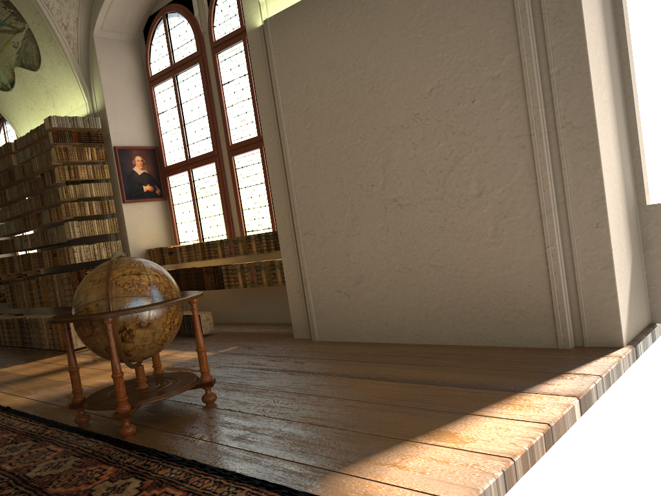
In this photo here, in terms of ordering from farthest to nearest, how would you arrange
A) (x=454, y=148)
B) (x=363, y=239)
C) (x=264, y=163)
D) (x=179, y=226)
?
(x=179, y=226) → (x=264, y=163) → (x=363, y=239) → (x=454, y=148)

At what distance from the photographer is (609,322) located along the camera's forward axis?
490cm

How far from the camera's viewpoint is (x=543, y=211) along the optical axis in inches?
198

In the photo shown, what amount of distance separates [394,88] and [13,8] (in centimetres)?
732

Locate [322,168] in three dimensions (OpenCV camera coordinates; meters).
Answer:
(-0.09, -1.06, 6.69)

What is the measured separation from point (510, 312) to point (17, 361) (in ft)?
25.5

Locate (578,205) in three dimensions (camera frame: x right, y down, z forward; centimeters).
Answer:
(214, -46, 493)

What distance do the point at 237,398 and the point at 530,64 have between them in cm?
388

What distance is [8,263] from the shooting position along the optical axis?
11.3 metres

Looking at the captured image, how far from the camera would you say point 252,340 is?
7834 millimetres

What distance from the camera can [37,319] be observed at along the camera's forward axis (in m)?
9.91

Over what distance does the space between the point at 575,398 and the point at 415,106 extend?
3227 millimetres

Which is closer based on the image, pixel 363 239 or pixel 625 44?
pixel 625 44

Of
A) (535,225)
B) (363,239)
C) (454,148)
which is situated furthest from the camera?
(363,239)

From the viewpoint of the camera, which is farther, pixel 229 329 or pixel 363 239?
pixel 229 329

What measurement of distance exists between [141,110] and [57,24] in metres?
1.85

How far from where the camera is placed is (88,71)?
10.1 meters

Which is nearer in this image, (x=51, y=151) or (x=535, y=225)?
(x=535, y=225)

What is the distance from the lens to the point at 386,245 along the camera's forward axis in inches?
245

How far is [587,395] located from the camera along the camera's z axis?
3959 mm

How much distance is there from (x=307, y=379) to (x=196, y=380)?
1023mm

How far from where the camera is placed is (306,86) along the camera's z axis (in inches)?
263

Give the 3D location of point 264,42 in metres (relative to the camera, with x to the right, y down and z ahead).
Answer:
(-0.82, -2.70, 7.13)
